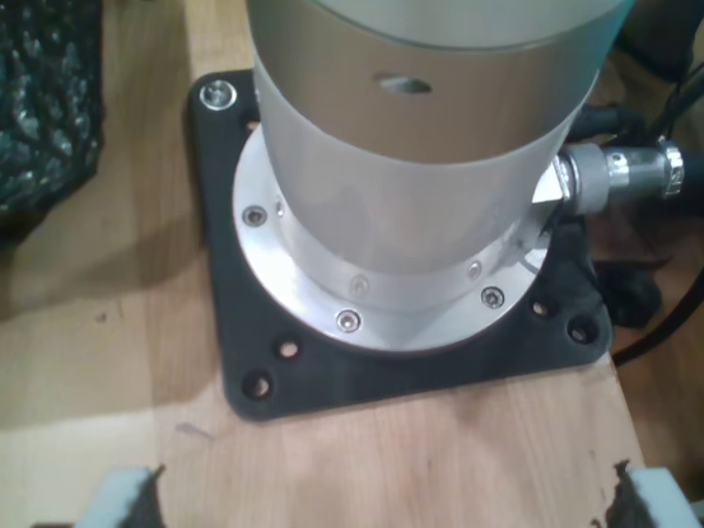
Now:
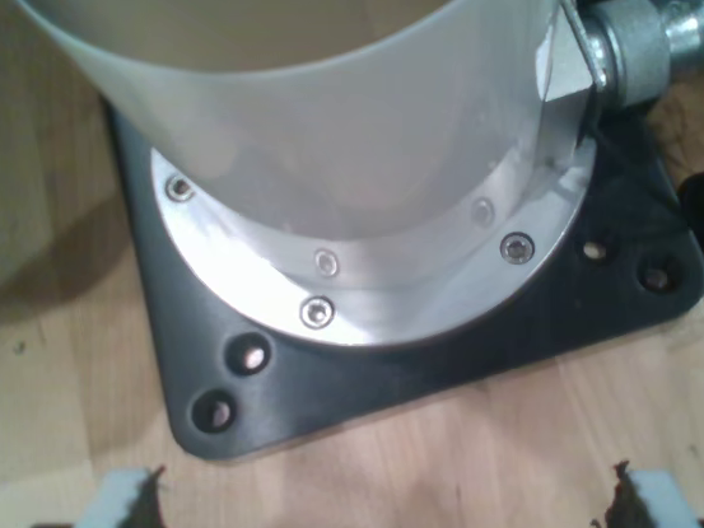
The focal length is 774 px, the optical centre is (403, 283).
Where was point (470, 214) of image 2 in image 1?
[466, 270]
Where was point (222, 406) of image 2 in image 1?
[262, 381]
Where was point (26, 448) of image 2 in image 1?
[100, 395]
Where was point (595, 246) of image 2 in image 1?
[540, 305]
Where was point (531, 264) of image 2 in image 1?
[500, 310]
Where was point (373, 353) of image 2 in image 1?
[382, 356]
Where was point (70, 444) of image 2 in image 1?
[137, 396]
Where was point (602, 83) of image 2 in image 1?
[567, 197]
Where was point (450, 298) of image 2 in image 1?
[443, 325]
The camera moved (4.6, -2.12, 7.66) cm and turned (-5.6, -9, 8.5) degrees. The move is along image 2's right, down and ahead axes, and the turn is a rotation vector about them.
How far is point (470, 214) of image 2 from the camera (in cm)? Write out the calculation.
In image 1: (466, 270)
Lens distortion: small
Without the rotation = (466, 270) rotated by (5.6, 9, -8.5) degrees = (583, 174)
Shift in x = 583 − 470 = 113 px
Pixels from centre = 583 − 403 = 180 px
Depth = (focal length × move right − pixels from centre × move ahead) ÷ shift = (774 × 4.6 − 180 × 7.66) ÷ 113 = (3560.4 − 1378.8) ÷ 113 = 2181.6 ÷ 113 = 19.3 cm
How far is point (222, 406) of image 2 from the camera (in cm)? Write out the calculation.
In image 1: (262, 381)
Lens distortion: small
Without the rotation = (262, 381) rotated by (5.6, 9, -8.5) degrees = (395, 314)
Shift in x = 395 − 222 = 173 px
Pixels from centre = 395 − 403 = -8 px
Depth = (focal length × move right − pixels from centre × move ahead) ÷ shift = (774 × 4.6 − (-8) × 7.66) ÷ 173 = (3560.4 − (-61.28)) ÷ 173 = 3621.68 ÷ 173 = 20.9 cm
